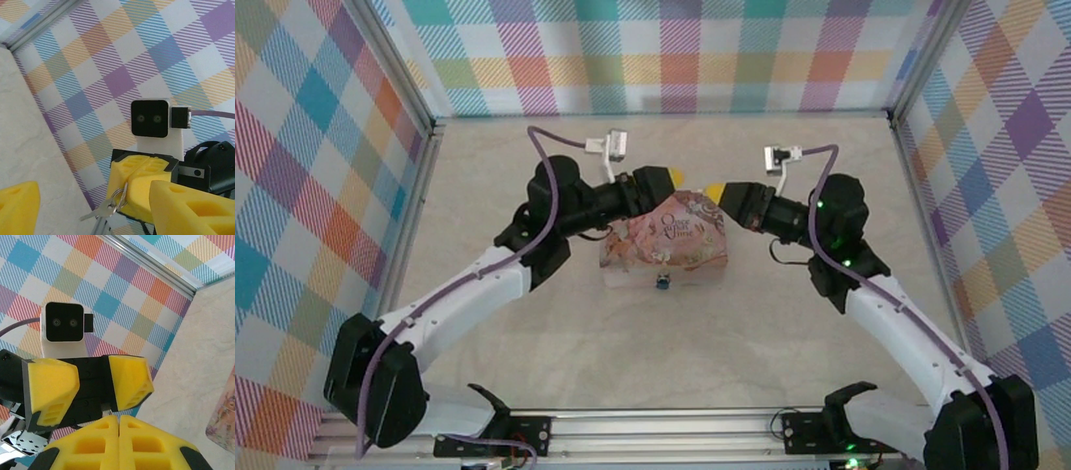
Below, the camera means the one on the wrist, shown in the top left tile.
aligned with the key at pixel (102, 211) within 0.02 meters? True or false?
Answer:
false
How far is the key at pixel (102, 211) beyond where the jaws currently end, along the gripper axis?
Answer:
0.026 meters
